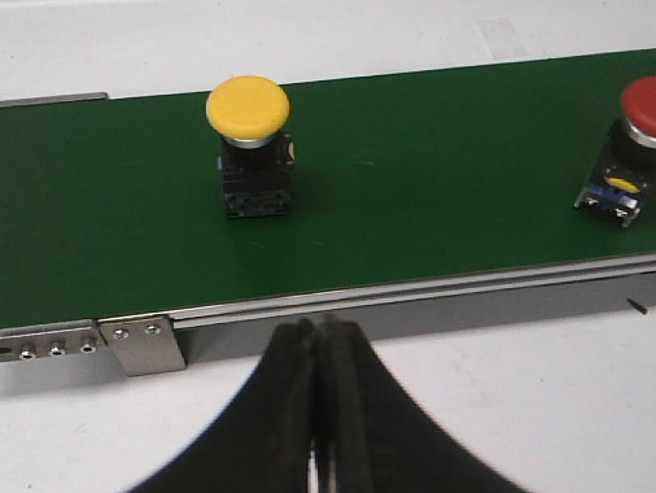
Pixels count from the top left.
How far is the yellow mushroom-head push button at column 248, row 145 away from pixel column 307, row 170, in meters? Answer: approximately 0.072 meters
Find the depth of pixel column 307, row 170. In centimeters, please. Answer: approximately 36.2 centimeters
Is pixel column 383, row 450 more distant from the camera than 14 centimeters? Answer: no
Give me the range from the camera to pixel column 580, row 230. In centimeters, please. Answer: approximately 34.3 centimeters
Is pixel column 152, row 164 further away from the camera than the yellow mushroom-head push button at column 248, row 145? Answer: yes
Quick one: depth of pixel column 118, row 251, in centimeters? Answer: approximately 33.1 centimeters
